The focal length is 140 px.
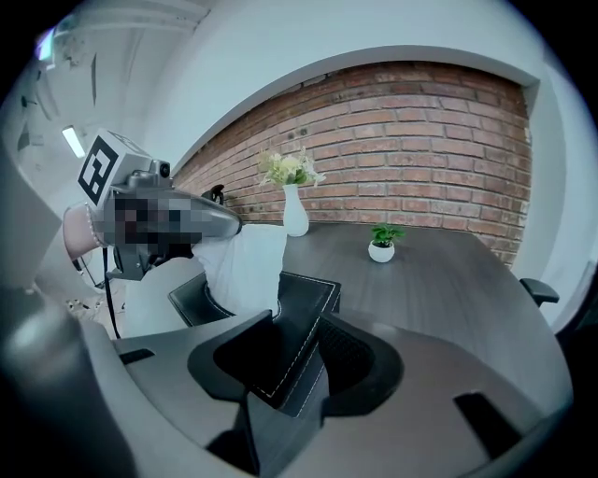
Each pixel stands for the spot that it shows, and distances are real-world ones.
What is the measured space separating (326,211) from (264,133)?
55.7 centimetres

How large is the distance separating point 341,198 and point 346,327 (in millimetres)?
627

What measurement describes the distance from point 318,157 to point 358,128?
215 millimetres

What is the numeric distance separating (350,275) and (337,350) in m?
0.252

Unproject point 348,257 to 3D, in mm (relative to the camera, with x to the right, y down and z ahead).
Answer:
(144, 41, 375)

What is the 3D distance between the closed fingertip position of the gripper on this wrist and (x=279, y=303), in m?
0.030

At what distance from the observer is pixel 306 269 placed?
0.355m

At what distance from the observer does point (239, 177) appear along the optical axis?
34.85 inches

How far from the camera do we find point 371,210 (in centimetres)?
56.9

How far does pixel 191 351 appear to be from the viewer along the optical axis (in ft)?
0.135

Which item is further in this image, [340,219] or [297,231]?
[340,219]

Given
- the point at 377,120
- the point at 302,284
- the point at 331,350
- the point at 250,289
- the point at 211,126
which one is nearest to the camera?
the point at 331,350

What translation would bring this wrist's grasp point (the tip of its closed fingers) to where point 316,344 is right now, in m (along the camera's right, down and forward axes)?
(0.024, 0.036, 0.001)

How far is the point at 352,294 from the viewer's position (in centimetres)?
25.2

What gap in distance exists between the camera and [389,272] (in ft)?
0.939

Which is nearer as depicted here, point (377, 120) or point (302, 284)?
point (302, 284)

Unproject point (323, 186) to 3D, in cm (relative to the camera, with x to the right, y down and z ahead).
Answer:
(12.7, -26.7, 63.6)

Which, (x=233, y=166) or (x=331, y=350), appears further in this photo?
(x=233, y=166)

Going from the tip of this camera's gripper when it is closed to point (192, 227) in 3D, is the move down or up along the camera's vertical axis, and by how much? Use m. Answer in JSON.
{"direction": "up", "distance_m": 0.067}

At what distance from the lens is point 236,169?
0.870m

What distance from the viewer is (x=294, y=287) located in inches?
6.10

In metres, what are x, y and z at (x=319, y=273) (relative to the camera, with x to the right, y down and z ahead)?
(0.053, 0.074, 0.332)

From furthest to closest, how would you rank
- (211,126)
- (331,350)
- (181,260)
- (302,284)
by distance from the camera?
(211,126) > (181,260) > (302,284) > (331,350)

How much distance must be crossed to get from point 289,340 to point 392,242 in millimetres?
452

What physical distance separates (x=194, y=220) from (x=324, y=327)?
14.2 centimetres

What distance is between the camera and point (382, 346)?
0.047m

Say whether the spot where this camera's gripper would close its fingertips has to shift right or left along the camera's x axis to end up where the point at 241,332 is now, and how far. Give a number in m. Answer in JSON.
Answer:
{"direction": "left", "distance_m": 0.023}
